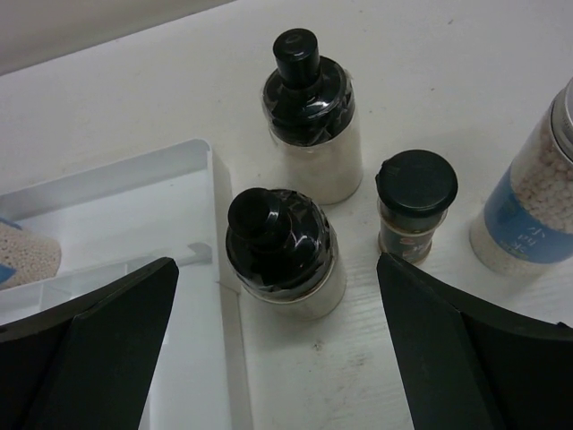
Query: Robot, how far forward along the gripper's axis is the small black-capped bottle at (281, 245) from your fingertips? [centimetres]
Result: 1.8
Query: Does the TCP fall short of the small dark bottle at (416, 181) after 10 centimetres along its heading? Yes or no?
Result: No
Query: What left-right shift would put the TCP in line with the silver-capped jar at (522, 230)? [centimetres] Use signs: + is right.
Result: 13.4
